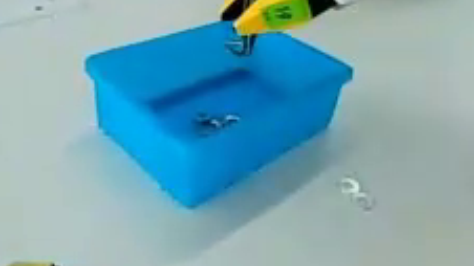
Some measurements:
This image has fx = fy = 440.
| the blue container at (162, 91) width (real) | 17.7 cm |
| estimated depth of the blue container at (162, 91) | 34.2 cm |
